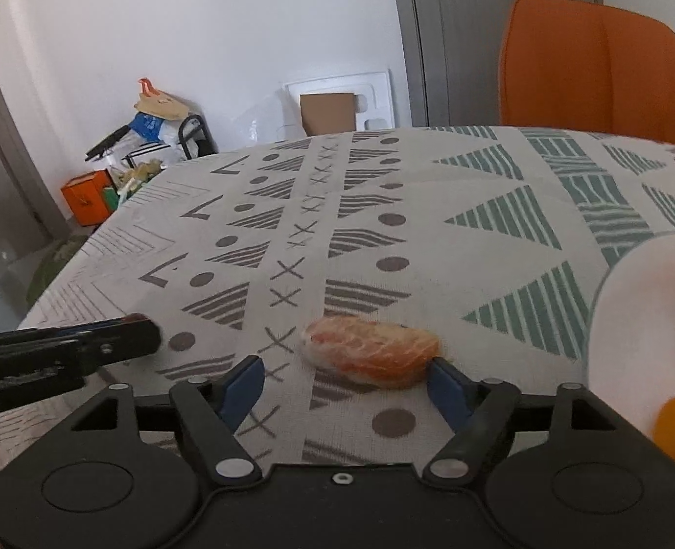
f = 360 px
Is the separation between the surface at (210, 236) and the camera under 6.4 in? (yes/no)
No.
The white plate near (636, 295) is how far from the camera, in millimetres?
130
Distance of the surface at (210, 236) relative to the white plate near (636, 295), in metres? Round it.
0.29
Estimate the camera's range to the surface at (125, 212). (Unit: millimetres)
367
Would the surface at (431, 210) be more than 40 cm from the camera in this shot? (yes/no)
No.
